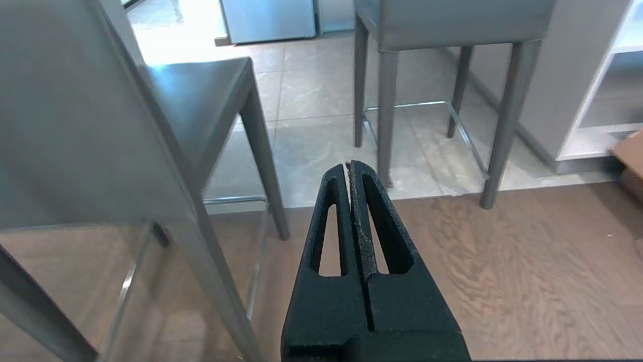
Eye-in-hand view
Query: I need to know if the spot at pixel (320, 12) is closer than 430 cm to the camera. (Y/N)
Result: Y
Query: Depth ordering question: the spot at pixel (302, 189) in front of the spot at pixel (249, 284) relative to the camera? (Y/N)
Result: N
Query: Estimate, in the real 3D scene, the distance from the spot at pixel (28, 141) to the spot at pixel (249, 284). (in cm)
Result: Roughly 73.5 cm
